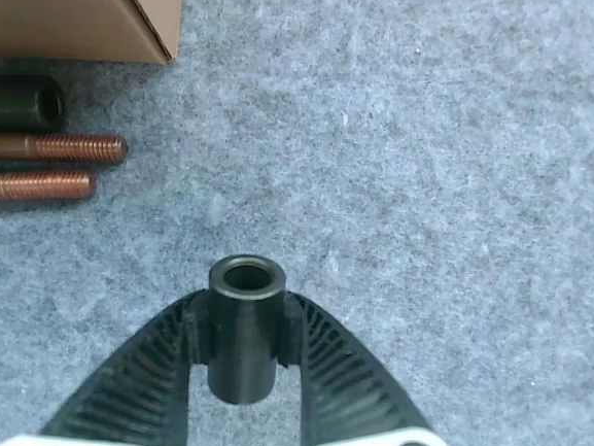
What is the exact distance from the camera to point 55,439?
0.075m

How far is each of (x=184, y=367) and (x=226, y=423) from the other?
0.064 metres

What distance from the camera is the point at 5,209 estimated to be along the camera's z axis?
0.541ft

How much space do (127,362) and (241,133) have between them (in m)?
0.091

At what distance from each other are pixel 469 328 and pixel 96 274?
0.128m

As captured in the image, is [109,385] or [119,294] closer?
[109,385]

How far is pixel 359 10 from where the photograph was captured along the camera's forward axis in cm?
16.4

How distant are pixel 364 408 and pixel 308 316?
0.111ft

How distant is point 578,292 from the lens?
15.4 centimetres

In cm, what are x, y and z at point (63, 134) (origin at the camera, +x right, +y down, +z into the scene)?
(-8.0, -3.0, 16.0)

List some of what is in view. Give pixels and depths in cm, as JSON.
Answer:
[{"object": "loose sleeve", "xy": [8, 103], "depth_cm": 15.0}, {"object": "cardboard box", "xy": [66, 16], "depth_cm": 13.1}, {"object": "black sleeve", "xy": [239, 366], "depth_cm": 11.5}]

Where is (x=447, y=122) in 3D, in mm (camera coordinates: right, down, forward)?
(52, -35, 160)

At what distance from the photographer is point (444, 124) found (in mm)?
160

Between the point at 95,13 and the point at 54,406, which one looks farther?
the point at 54,406

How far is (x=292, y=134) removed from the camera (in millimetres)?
162

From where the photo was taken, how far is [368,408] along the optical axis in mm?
86

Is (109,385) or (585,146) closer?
(109,385)

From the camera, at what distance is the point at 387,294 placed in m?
0.157
